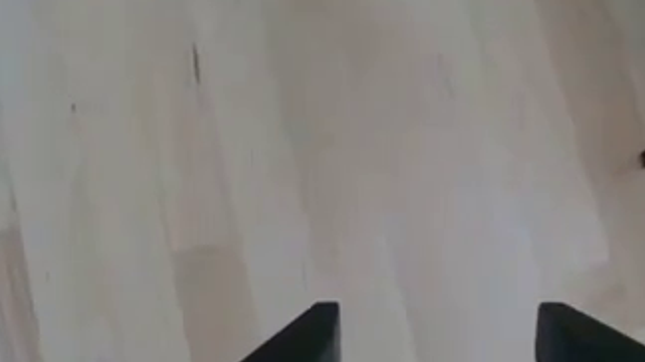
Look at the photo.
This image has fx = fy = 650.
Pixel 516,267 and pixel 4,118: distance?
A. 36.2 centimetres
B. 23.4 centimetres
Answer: A. 36.2 centimetres
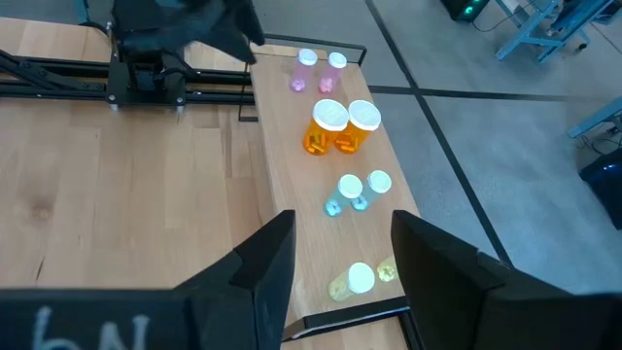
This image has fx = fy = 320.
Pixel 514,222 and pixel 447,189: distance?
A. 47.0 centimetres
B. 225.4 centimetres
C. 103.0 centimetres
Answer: A. 47.0 centimetres
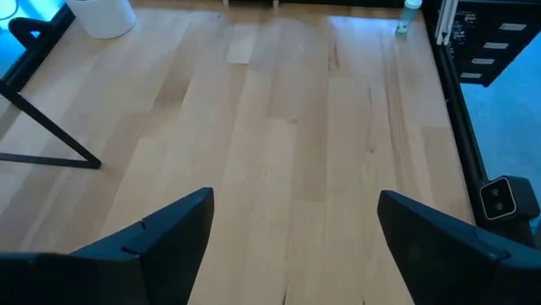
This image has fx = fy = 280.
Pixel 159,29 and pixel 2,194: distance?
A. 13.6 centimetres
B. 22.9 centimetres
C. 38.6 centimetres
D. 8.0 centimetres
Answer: C. 38.6 centimetres
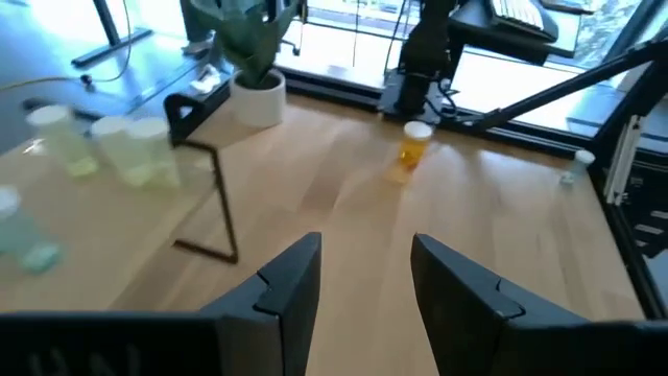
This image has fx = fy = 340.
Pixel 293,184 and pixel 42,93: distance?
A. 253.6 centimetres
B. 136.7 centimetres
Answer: A. 253.6 centimetres
